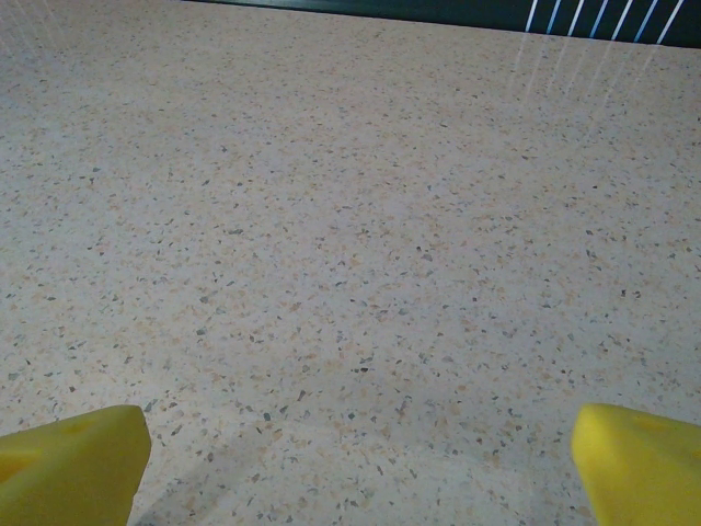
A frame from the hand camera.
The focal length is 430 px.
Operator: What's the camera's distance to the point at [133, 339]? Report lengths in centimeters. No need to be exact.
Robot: approx. 19 centimeters
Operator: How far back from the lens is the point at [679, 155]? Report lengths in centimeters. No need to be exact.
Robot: approx. 27 centimeters
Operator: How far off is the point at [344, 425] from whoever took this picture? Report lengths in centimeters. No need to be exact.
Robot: approx. 17 centimeters
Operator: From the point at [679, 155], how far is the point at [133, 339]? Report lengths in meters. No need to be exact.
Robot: approx. 0.33 meters
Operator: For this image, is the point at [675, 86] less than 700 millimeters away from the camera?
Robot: yep
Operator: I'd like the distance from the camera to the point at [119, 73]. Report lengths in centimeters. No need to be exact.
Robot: approx. 33 centimeters
